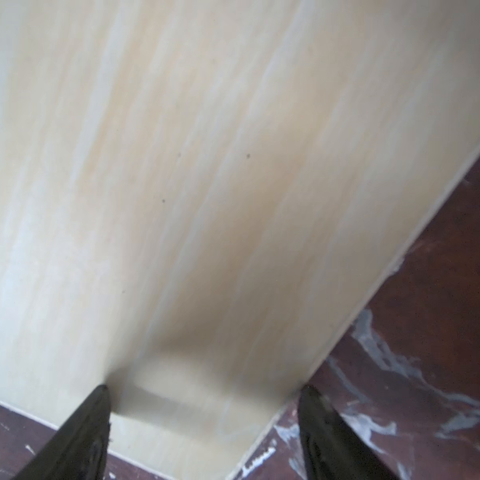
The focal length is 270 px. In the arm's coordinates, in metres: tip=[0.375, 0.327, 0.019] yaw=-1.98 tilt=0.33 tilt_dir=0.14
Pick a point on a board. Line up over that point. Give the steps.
Board: at (131, 192)
Going straight down, the gripper lands at: (206, 381)
Offset right in the image ≈ -0.022 m
Offset up in the image ≈ 0.066 m
Image right, in the arm's axes = (cos(yaw), sin(yaw)) = (cos(-1.98), sin(-1.98)) = (-0.398, -0.917)
Image up, in the arm's axes = (-sin(yaw), cos(yaw)) = (0.917, -0.398)
Move = offset right × image right + offset up × image up = -0.022 × (-0.398, -0.917) + 0.066 × (0.917, -0.398) = (0.069, -0.006) m
New position = tip + move = (0.375, 0.327) + (0.069, -0.006) = (0.444, 0.321) m
Length of the move = √(0.069² + (-0.006)²) = 0.069 m
Lined up before moving (within 0.02 m)? 0.069 ≥ 0.02, so no
